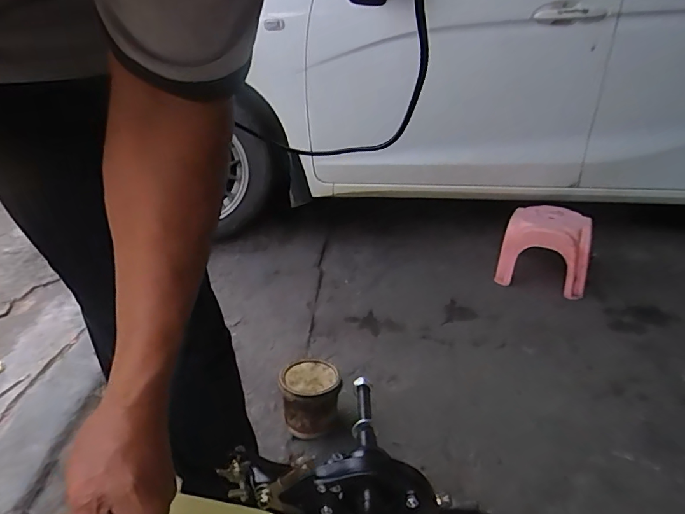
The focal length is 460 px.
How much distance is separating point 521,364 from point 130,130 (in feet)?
3.808

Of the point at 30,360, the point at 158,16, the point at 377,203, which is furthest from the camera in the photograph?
the point at 377,203

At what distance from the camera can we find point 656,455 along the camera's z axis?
0.899 metres

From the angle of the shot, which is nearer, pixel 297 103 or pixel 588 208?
pixel 297 103

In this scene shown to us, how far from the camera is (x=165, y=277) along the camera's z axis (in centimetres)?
30.2

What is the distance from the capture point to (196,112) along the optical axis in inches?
11.04

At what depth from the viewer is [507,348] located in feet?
4.130

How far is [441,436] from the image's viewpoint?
0.962m

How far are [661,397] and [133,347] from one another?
1243mm

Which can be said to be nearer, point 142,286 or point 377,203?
point 142,286

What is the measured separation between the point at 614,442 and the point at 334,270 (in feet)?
3.267

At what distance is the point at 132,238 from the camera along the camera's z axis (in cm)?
31.0

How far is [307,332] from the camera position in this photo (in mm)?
1278

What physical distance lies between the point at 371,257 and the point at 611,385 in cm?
89.7

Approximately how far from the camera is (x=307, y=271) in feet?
5.361

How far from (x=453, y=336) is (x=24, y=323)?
3.852 ft

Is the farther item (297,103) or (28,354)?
(297,103)

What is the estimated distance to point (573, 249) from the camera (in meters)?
1.506

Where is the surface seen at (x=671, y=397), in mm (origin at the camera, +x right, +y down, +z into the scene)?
(789, 338, 1100)

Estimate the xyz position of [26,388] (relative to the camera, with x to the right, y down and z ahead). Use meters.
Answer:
(-0.669, 0.278, 0.970)

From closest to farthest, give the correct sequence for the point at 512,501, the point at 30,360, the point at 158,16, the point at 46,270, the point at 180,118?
1. the point at 158,16
2. the point at 180,118
3. the point at 512,501
4. the point at 30,360
5. the point at 46,270

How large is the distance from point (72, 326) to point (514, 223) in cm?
139.6

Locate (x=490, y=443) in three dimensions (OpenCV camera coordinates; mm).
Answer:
(303, 383, 940)
